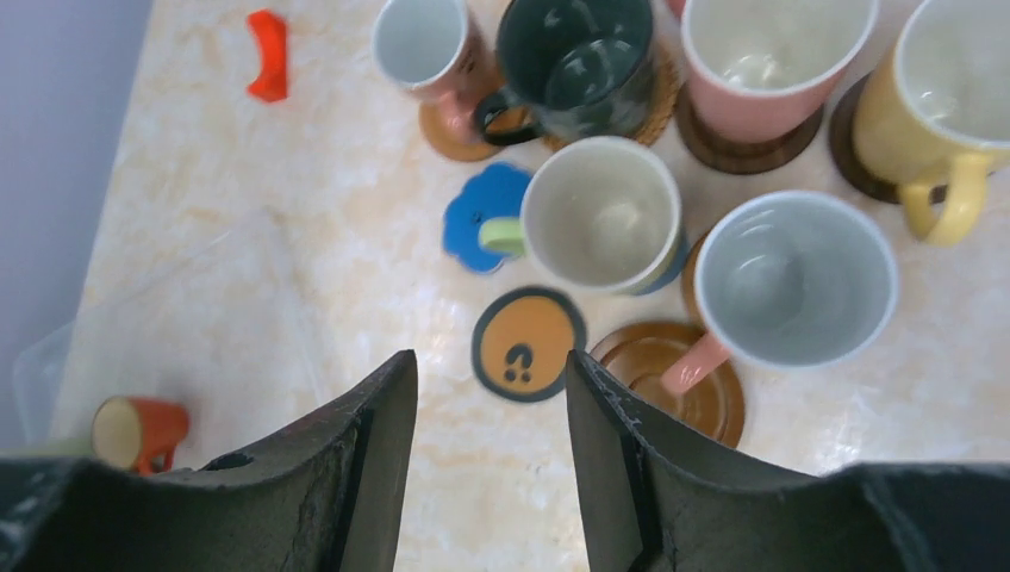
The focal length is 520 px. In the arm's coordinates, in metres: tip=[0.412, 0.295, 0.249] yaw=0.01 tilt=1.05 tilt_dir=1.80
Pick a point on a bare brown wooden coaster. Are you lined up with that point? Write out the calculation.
Bare brown wooden coaster: at (654, 134)
Spot straight below the gripper: (609, 361)
Offset right in the picture: about 0.038 m
Offset up in the picture: about 0.157 m
Picture right, in the arm's axes = (cos(yaw), sin(yaw)) = (cos(0.01), sin(0.01)) = (1.000, 0.010)
Picture up, in the arm's axes = (-sin(yaw), cos(yaw)) = (-0.010, 1.000)
Move = offset right * picture right + offset up * picture up = 0.038 * (1.000, 0.010) + 0.157 * (-0.010, 1.000) = (0.036, 0.157) m
Target = tip + move = (0.412, 0.295) + (0.036, 0.157) = (0.448, 0.452) m
Distance to move = sqrt(0.036^2 + 0.157^2) = 0.161 m
Lined up (within 0.02 m)? 0.161 >= 0.02, so no
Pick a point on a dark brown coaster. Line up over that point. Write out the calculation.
Dark brown coaster: at (643, 348)
Spot straight below the gripper: (609, 361)
Offset right in the picture: about 0.025 m
Offset up in the picture: about 0.009 m
Picture right, in the arm's axes = (cos(yaw), sin(yaw)) = (cos(0.01), sin(0.01)) = (1.000, 0.010)
Picture up, in the arm's axes = (-sin(yaw), cos(yaw)) = (-0.010, 1.000)
Move = offset right * picture right + offset up * picture up = 0.025 * (1.000, 0.010) + 0.009 * (-0.010, 1.000) = (0.025, 0.009) m
Target = tip + move = (0.412, 0.295) + (0.025, 0.009) = (0.437, 0.304) m
Distance to move = sqrt(0.025^2 + 0.009^2) = 0.027 m
Already lined up (within 0.02 m)? 0.027 >= 0.02, so no
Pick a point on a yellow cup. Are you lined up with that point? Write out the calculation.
Yellow cup: at (930, 125)
Spot straight below the gripper: (609, 361)
Offset right in the picture: about 0.155 m
Offset up in the picture: about 0.099 m
Picture right, in the arm's axes = (cos(yaw), sin(yaw)) = (cos(0.01), sin(0.01)) = (1.000, 0.010)
Picture up, in the arm's axes = (-sin(yaw), cos(yaw)) = (-0.010, 1.000)
Move = offset right * picture right + offset up * picture up = 0.155 * (1.000, 0.010) + 0.099 * (-0.010, 1.000) = (0.154, 0.101) m
Target = tip + move = (0.412, 0.295) + (0.154, 0.101) = (0.566, 0.396) m
Distance to move = sqrt(0.154^2 + 0.101^2) = 0.184 m
Lined up (within 0.02 m)? 0.184 >= 0.02, so no
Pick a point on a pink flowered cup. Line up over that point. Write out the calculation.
Pink flowered cup: at (770, 48)
Spot straight below the gripper: (609, 361)
Offset right in the picture: about 0.110 m
Offset up in the picture: about 0.195 m
Picture right, in the arm's axes = (cos(yaw), sin(yaw)) = (cos(0.01), sin(0.01)) = (1.000, 0.010)
Picture up, in the arm's axes = (-sin(yaw), cos(yaw)) = (-0.010, 1.000)
Move = offset right * picture right + offset up * picture up = 0.110 * (1.000, 0.010) + 0.195 * (-0.010, 1.000) = (0.108, 0.196) m
Target = tip + move = (0.412, 0.295) + (0.108, 0.196) = (0.520, 0.491) m
Distance to move = sqrt(0.108^2 + 0.196^2) = 0.224 m
Already lined up (within 0.02 m)? 0.224 >= 0.02, so no
